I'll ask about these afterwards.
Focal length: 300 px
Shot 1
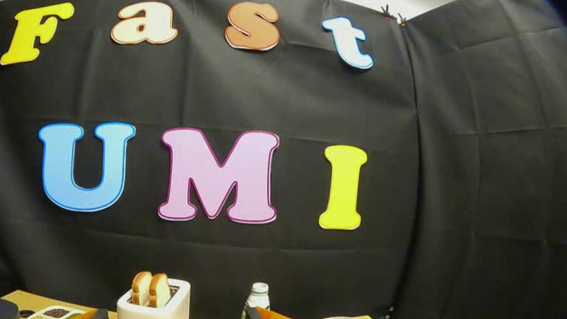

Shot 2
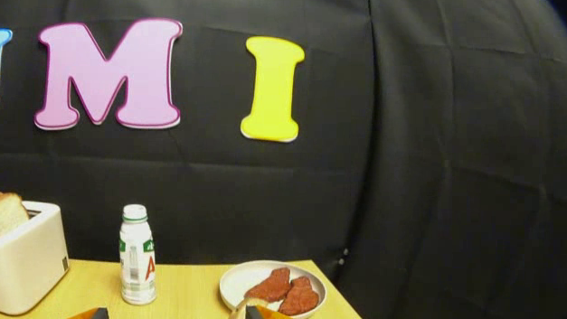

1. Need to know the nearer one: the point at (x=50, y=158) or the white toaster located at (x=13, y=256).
white toaster located at (x=13, y=256)
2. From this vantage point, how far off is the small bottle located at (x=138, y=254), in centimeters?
38.5
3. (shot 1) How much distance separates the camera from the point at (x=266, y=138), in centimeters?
93.1
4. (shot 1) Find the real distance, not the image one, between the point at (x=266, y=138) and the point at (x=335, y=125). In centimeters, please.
26.9
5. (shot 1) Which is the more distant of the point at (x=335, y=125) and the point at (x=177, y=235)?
point at (x=335, y=125)
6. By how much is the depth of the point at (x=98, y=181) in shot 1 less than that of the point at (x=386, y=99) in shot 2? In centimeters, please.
14.9
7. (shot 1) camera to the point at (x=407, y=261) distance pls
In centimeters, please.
103.3
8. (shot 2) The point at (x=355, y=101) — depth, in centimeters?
87.7
